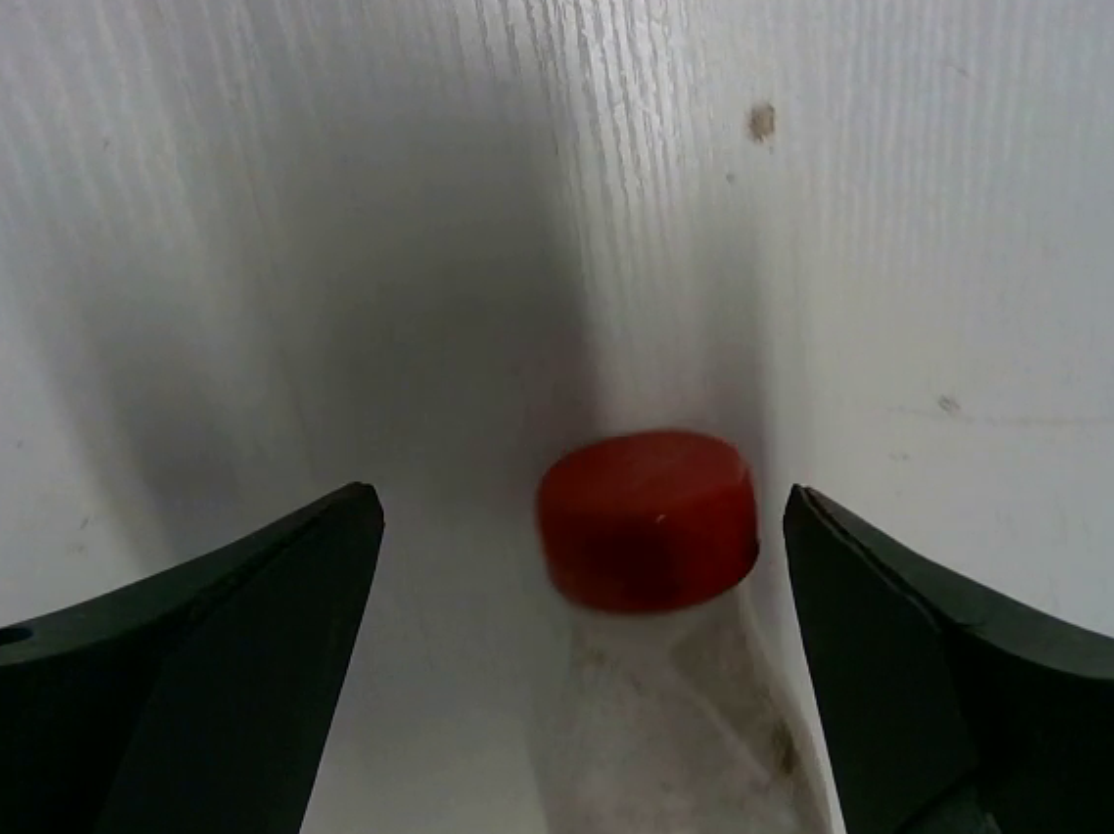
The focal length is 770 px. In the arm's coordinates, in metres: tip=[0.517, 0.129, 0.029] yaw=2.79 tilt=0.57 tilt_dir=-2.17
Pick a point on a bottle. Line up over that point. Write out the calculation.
Bottle: at (672, 766)
Where the gripper would land: (581, 502)
Gap right in the image ≈ 0.017 m
Gap up in the image ≈ -0.053 m
Image right, in the arm's axes = (cos(yaw), sin(yaw)) = (cos(2.79), sin(2.79)) = (-0.939, 0.344)
Image up, in the arm's axes = (-sin(yaw), cos(yaw)) = (-0.344, -0.939)
Move = gap right · image right + gap up · image up = 0.017 · (-0.939, 0.344) + (-0.053) · (-0.344, -0.939) = (0.002, 0.056) m
New position = tip + move = (0.517, 0.129) + (0.002, 0.056) = (0.519, 0.185) m
Length of the move = √(0.002² + 0.056²) = 0.056 m
Lined up already (within 0.02 m)? 0.056 ≥ 0.02, so no
